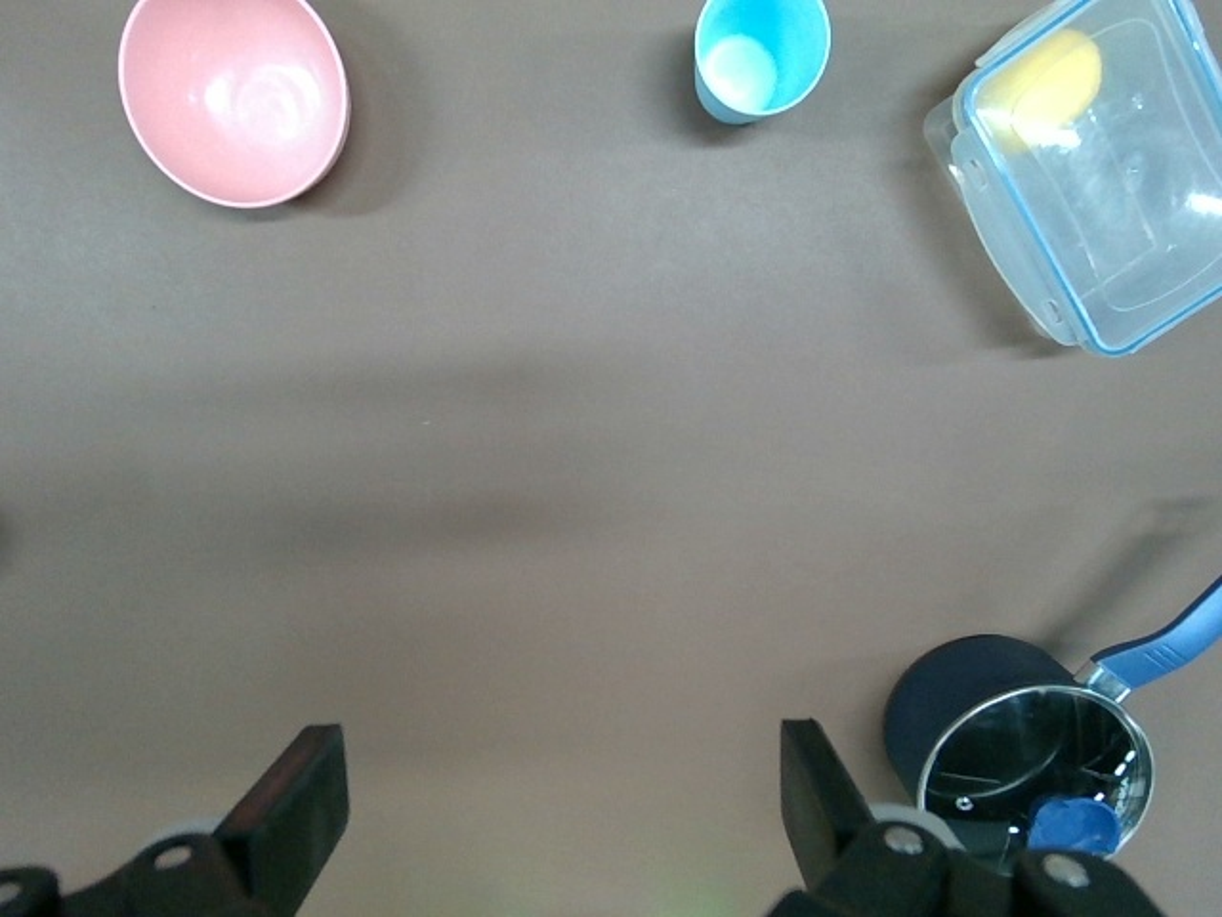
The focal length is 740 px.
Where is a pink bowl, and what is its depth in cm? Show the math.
Position in the image: (231, 85)
Edges: (123, 104), (348, 104)
Size in the image = 348 − 123 = 225 px
True size ≈ 13.4 cm
Depth = focal length × true size ÷ size in the image = 740 × 13.4 ÷ 225 = 44.1 cm
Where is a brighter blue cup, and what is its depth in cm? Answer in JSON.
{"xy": [760, 48], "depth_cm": 47.6}
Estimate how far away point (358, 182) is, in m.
0.498
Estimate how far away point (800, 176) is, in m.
0.500
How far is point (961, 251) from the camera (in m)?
0.514
